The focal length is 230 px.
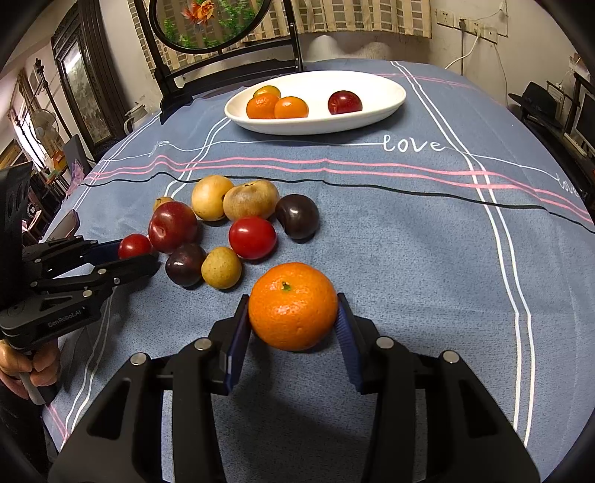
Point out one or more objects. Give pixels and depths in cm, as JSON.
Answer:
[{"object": "dark purple plum", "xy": [185, 264], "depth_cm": 13.7}, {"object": "tabletop", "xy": [409, 230], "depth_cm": 13.9}]

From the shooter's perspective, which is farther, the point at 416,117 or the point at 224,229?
the point at 416,117

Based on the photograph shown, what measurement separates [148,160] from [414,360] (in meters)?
0.395

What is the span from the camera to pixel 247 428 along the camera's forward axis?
8.5 centimetres

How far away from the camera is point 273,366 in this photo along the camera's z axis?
106 mm

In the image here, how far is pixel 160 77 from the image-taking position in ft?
1.239

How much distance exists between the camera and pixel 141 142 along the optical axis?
0.367m

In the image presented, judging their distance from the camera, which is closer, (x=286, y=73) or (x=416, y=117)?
(x=416, y=117)

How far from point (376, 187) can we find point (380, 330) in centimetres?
10.8

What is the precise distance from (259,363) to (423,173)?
0.187 meters

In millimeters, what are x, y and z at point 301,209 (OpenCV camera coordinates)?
(4, -21, 144)

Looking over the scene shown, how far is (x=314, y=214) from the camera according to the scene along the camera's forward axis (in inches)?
5.74

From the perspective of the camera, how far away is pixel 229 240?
141 mm

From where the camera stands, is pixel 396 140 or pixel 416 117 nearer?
pixel 396 140

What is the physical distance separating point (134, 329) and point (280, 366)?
110 mm

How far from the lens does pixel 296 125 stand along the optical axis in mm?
198

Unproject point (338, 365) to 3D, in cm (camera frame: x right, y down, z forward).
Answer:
(2.2, 6.2, 10.2)

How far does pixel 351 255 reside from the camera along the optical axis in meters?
0.140
